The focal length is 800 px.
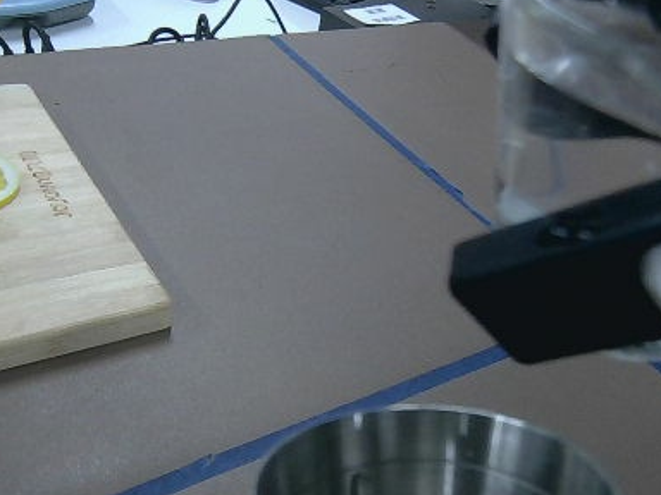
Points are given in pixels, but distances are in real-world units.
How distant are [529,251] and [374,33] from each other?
0.702m

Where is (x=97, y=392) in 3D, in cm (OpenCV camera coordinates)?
(-10.6, 6.6, 36.2)

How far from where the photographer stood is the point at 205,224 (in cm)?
48.1

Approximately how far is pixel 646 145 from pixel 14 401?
1.035 feet

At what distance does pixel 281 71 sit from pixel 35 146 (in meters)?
0.246

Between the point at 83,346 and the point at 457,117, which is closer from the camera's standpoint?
the point at 83,346

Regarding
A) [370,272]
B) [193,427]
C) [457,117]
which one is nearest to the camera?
[193,427]

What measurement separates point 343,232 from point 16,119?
21.3 centimetres

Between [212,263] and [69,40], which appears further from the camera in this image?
[69,40]

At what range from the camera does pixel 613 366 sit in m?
0.440

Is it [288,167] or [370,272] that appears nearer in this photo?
[370,272]

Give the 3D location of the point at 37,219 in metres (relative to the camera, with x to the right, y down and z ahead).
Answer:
(-0.154, -0.015, 0.428)

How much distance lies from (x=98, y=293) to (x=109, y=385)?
49 millimetres

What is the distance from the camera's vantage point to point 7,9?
846 millimetres

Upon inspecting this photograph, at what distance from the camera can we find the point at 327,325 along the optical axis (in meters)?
0.427

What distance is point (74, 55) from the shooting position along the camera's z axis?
0.626 metres

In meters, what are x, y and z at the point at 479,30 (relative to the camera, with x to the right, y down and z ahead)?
(0.154, -0.224, 0.842)

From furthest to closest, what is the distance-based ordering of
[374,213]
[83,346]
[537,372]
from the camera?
1. [374,213]
2. [537,372]
3. [83,346]

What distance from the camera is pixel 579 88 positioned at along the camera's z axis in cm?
10.8

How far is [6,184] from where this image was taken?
44.4cm

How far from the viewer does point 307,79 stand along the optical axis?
2.196 ft

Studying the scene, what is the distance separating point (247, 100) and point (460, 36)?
0.293 m

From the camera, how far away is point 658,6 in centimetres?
10.6
